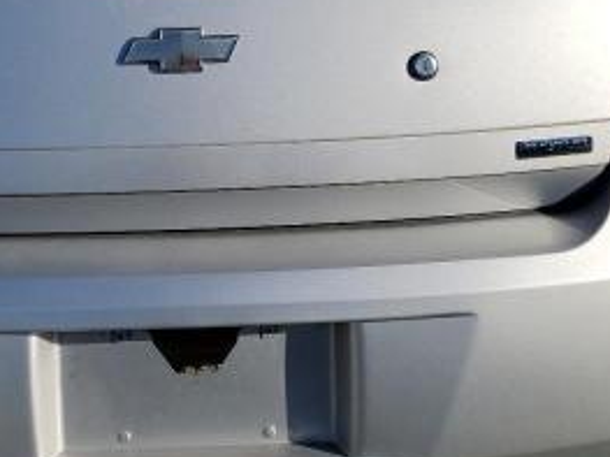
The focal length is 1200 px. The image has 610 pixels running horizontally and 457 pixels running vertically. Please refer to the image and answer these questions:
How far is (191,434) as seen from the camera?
5.61 feet

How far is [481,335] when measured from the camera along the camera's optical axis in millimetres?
1676

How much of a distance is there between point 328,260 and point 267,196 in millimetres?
128

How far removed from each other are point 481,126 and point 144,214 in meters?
0.49

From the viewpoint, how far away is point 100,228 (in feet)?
5.53

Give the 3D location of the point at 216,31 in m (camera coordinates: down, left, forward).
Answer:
(-0.27, 0.12, 1.64)

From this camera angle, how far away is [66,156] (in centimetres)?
164

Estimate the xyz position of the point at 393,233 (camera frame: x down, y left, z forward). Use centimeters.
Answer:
(1, -12, 172)

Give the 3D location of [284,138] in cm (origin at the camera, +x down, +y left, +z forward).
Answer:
(-13, 3, 167)

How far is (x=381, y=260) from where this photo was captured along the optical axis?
1672 mm

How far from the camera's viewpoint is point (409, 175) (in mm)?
1711

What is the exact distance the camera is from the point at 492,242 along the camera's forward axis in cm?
173

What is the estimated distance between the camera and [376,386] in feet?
5.48

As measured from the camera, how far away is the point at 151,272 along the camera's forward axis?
1635 mm
